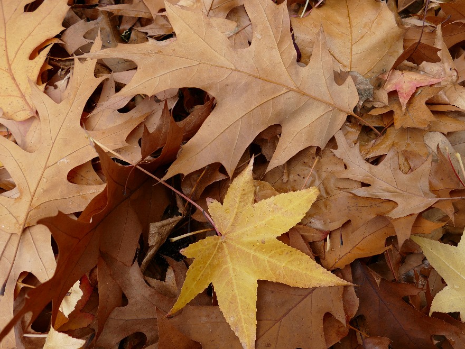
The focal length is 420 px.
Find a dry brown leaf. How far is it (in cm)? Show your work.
Location: (353, 32)
Endpoints: (292, 19), (401, 43)
Apparent size = sqrt((401 - 292)^2 + (43 - 19)^2) = 112 px
Real size ≈ 7.7 cm
Depth = focal length * real size / apparent size = 420 * 7.7 / 112 = 28.9 cm
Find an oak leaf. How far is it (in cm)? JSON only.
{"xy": [103, 230], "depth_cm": 24.9}
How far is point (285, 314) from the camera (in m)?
0.245
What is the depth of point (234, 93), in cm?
25.6
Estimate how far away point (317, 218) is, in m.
0.266
